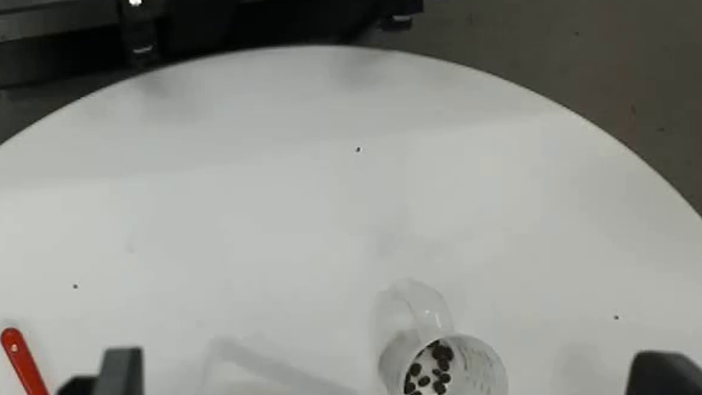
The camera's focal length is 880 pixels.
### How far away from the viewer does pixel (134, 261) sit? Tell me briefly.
The depth is 70.2 cm.

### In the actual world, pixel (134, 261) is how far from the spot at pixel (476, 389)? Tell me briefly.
Estimated: 30.8 cm.

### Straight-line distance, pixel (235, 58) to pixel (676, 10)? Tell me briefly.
The distance is about 109.5 cm.

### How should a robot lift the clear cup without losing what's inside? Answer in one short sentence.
Grip it gently by the handle or sides and keep it level so the dark pieces don't spill.

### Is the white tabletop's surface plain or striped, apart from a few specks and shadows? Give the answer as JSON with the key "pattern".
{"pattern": "plain"}

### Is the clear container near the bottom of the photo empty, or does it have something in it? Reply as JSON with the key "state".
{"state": "has something in it"}

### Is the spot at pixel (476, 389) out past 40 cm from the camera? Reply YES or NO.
YES

